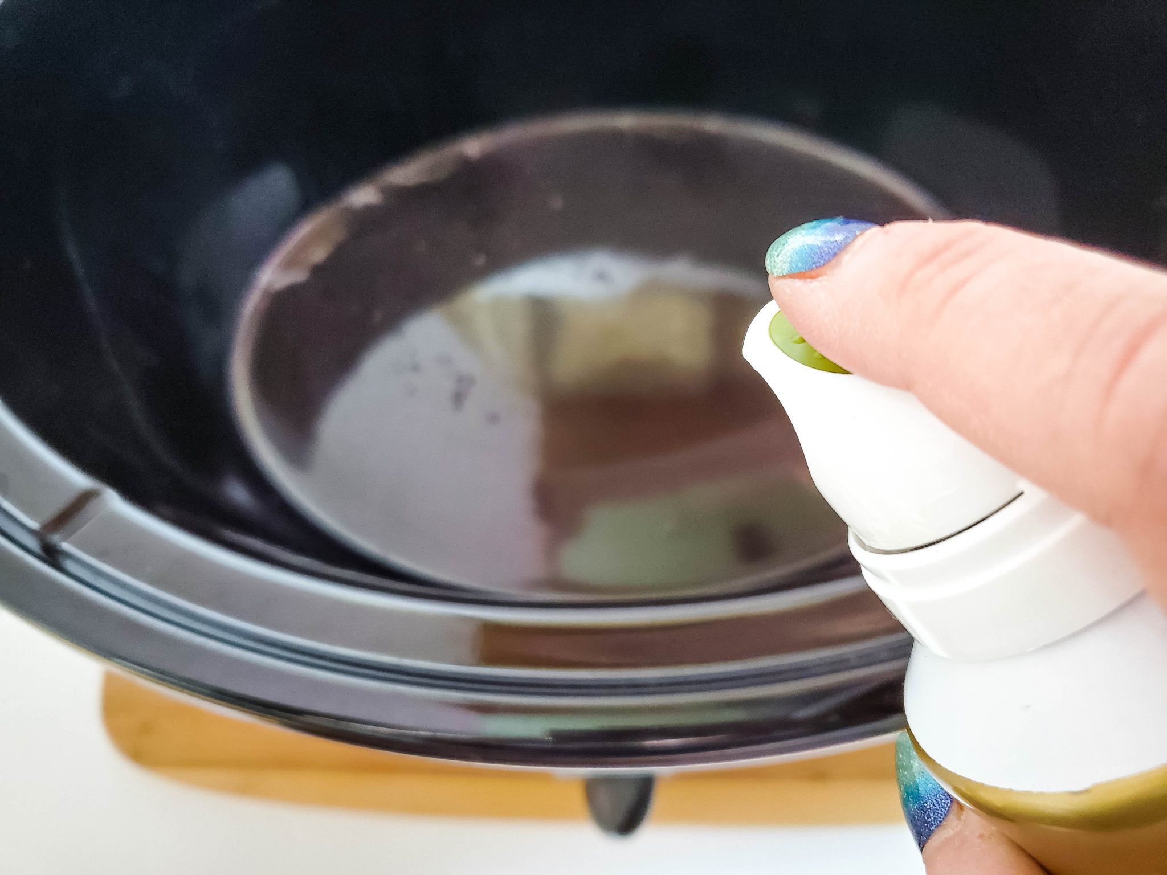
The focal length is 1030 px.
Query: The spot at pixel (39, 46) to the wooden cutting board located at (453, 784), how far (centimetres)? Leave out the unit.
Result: 31.0
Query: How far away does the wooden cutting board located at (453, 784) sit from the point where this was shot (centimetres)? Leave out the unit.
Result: 35.5
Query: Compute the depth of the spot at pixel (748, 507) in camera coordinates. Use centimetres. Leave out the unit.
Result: 43.2
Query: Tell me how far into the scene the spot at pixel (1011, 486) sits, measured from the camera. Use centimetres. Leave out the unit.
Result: 19.3
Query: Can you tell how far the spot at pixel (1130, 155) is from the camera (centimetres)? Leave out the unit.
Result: 42.3
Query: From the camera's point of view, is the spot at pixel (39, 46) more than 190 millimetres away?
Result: yes
